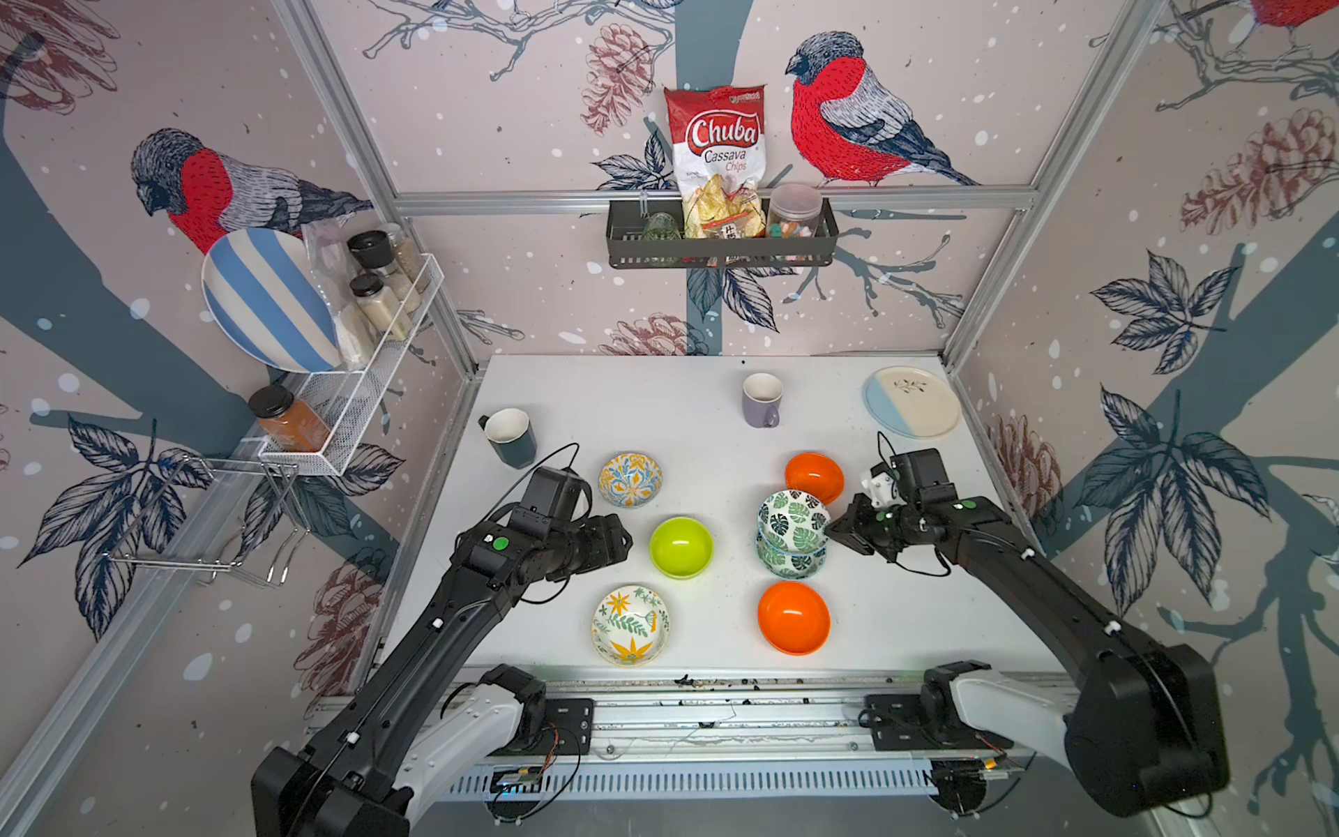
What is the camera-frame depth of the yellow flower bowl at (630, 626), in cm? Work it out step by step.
Actual size ~ 12.1 cm
Edge pixels: (596, 609), (664, 643)
Size in pixels = sqrt((664 - 596)**2 + (643 - 609)**2) = 76 px
Focal length ~ 510 px
Distance = focal length * actual size / size in pixels = 510 * 12.1 / 76 = 81.2 cm
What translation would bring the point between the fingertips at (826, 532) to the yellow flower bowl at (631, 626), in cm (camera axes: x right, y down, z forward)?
-32.1, 15.1, -0.7
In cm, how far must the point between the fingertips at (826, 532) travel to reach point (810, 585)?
10.1
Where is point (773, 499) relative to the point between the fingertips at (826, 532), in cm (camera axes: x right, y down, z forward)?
-8.0, -4.6, 4.4
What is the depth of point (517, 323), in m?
1.20
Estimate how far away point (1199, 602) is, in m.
0.68
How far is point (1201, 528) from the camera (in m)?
0.68
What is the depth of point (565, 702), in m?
0.76
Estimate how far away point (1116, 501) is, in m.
0.81
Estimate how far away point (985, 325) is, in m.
1.15
